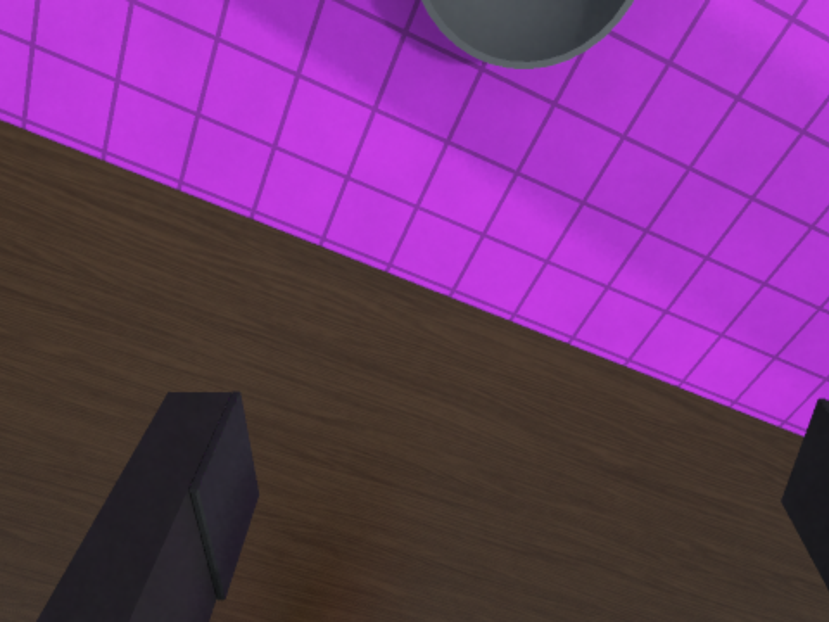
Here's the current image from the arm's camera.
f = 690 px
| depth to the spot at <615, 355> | 16.2 inches |
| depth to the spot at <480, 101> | 13.0 inches |
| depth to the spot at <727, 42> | 12.3 inches |
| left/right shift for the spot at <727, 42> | right by 4.5 inches |
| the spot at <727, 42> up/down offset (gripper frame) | up by 0.2 inches |
